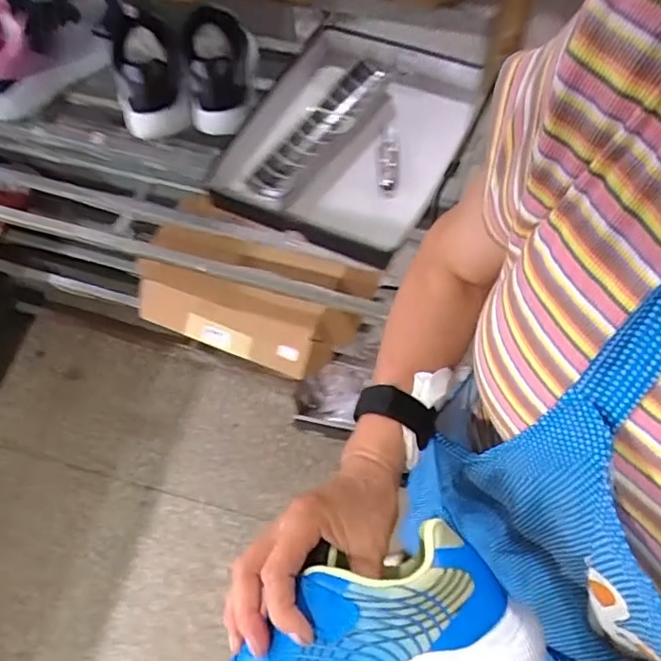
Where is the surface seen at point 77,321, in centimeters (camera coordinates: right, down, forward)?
(-69.2, -2.5, 147.7)

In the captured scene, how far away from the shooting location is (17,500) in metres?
1.282

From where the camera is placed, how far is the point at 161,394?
1392 millimetres

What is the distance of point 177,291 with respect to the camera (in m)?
1.056

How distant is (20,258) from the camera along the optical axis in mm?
1303

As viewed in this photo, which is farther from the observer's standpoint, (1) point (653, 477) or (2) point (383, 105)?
(2) point (383, 105)

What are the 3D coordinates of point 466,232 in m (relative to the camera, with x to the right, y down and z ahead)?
(0.100, -0.072, 0.394)

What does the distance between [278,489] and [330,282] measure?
52.5 centimetres

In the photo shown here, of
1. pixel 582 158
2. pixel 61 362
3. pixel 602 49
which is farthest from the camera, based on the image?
pixel 61 362

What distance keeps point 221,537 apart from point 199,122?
92.2 centimetres

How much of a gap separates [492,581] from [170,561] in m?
1.068

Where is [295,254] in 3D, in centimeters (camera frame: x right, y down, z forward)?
(-6.6, -14.2, 100.8)

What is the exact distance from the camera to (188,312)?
106.3 centimetres

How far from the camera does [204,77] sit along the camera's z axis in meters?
0.612

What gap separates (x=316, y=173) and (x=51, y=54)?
402 mm

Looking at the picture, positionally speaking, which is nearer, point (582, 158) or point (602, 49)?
point (602, 49)

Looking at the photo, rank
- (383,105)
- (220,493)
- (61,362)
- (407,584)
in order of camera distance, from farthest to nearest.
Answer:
(61,362)
(220,493)
(383,105)
(407,584)

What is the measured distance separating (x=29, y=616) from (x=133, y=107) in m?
1.107

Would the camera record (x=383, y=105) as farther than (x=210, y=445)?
No

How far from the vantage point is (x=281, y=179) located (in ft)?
2.022

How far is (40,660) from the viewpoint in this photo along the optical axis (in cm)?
112.8

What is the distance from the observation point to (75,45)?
707 mm

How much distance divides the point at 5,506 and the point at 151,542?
37.3cm
